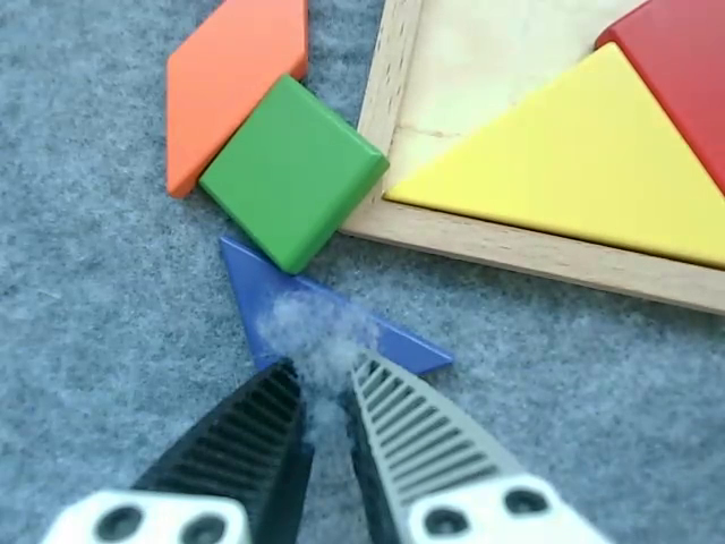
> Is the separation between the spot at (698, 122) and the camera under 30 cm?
Yep.
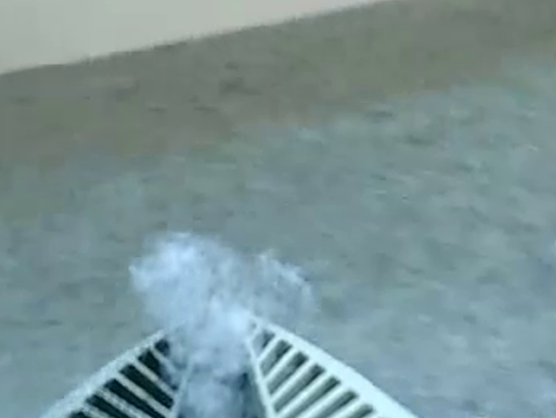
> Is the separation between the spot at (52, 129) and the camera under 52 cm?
Yep.
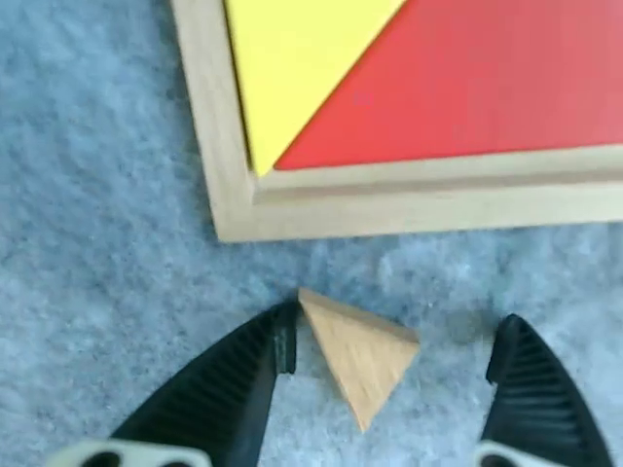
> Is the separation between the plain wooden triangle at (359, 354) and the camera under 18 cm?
Yep.
